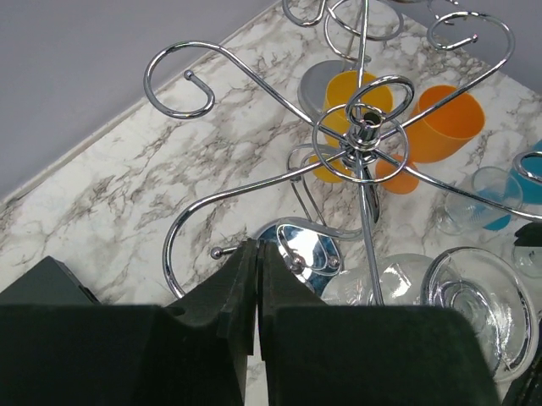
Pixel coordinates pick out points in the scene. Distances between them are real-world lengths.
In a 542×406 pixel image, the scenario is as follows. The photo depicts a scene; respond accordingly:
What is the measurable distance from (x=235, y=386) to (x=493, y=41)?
0.838 meters

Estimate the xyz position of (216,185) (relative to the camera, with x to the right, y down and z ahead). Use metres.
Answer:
(-0.091, -0.034, 0.529)

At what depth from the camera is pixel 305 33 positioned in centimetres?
67.6

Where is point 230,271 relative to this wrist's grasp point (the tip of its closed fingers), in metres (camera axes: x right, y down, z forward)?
(-0.007, 0.001, -0.046)

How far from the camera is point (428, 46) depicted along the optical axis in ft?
2.245

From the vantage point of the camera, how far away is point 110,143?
0.548 m

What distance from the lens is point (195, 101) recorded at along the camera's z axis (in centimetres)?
59.1

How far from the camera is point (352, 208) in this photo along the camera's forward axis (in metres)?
0.530

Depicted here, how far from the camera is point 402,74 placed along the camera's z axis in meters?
0.649

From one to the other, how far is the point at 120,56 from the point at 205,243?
0.317m

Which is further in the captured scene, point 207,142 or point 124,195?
point 207,142

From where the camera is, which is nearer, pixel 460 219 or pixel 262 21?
pixel 460 219

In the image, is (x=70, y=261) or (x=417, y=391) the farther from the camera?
(x=70, y=261)

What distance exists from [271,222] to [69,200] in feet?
1.019

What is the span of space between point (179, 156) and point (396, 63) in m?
0.465

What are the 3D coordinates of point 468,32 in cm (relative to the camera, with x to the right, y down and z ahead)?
(40.8, -36.6, 68.6)

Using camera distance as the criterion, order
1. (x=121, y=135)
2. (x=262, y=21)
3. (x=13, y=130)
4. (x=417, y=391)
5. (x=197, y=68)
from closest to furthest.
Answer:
(x=417, y=391)
(x=13, y=130)
(x=121, y=135)
(x=197, y=68)
(x=262, y=21)

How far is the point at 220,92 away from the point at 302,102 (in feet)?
0.494

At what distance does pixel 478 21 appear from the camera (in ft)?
2.170

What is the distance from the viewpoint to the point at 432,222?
1.738ft

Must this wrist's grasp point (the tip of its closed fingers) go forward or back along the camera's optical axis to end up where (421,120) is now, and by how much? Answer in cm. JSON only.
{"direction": "forward", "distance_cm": 25.3}

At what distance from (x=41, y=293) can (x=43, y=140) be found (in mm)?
235

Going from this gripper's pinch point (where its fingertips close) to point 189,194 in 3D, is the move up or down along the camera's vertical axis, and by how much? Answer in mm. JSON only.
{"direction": "up", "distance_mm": 38}

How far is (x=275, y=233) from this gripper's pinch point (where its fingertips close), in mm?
349

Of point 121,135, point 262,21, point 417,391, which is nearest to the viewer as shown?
point 417,391

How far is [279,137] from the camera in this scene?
0.573 metres

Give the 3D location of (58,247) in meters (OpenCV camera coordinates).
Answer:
(-0.311, 0.058, 0.475)
